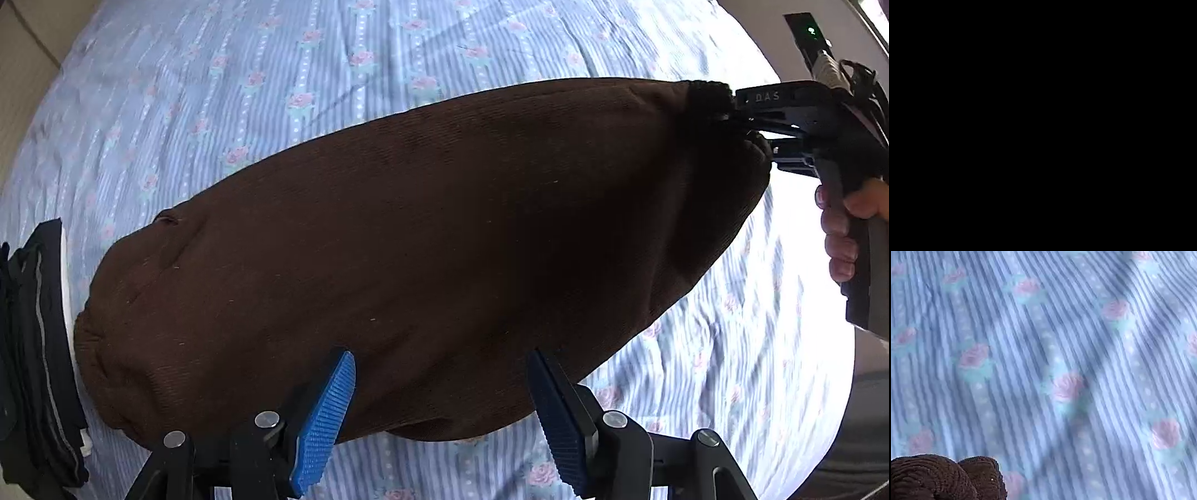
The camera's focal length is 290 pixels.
In this picture, how far from the camera is the spot at column 1195, row 460? Roughly is fine.
=> Around 175 millimeters
Which one is less deep in the scene, the spot at column 1109, row 264 or the spot at column 977, row 391?
=> The spot at column 977, row 391
For the spot at column 1151, row 455 and the spot at column 941, row 259, whose distance to the camera is larger?
=> The spot at column 941, row 259
Quick one: depth of the spot at column 1095, row 359? Roughly is fine.
=> Around 208 millimeters
Judge whether the spot at column 1091, row 291 lies more than 120 millimeters away from the camera. True or false?
=> True
I'd like to know the distance between the spot at column 1195, row 460 and the spot at column 1091, row 291. Roughly is fine.
=> Around 149 millimeters
